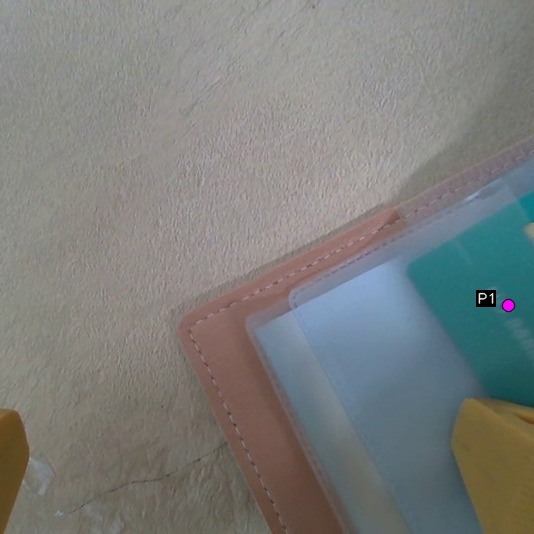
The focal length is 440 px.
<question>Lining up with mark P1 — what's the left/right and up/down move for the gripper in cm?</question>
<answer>right: 5.5 centimeters and up: 2.7 centimeters</answer>
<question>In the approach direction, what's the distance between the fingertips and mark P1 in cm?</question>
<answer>~0.5 centimeters</answer>
